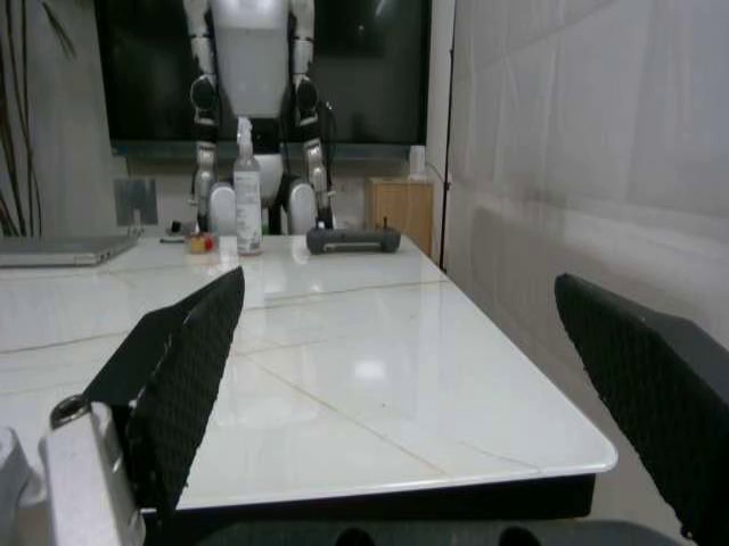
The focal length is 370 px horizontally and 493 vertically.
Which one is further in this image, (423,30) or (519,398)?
(423,30)

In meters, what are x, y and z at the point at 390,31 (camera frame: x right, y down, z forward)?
(0.182, -1.114, 2.211)

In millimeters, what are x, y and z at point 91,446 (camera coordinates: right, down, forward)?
(-46, 22, 62)

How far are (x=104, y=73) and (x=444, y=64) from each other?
2054 millimetres

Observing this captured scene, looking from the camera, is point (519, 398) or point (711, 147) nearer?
point (519, 398)

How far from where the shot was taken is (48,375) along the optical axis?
37.8 centimetres

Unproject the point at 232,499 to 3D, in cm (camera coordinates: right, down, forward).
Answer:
(-8.7, 11.5, 25.1)

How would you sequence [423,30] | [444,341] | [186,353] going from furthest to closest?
1. [423,30]
2. [444,341]
3. [186,353]

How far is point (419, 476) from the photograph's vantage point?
0.273 meters

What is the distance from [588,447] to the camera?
30.2 centimetres

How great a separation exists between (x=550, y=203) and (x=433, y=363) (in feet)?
3.309

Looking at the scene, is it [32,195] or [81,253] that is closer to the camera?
[81,253]

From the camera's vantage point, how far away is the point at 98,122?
7.684 feet

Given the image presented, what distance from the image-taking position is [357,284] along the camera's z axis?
0.648 metres

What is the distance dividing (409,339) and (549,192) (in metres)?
0.985

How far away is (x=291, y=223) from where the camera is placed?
112.3 centimetres

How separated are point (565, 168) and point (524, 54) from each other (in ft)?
1.362

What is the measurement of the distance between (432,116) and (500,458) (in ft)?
7.489

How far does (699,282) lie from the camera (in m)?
0.742

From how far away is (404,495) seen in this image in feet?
0.872

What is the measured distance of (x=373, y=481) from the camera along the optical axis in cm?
26.7

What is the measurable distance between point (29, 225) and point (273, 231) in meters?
2.146

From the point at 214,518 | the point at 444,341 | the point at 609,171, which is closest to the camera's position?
the point at 214,518
